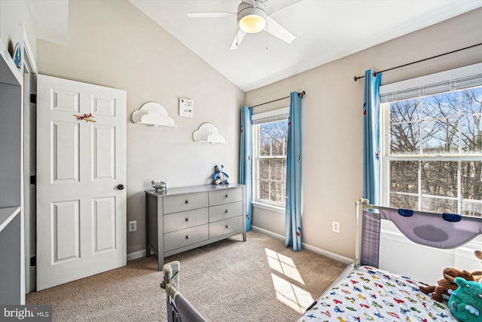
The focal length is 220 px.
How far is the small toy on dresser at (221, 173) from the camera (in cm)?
347.1
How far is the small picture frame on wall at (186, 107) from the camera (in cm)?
313.9
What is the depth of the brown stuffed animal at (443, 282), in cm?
133.5
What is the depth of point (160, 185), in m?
2.689
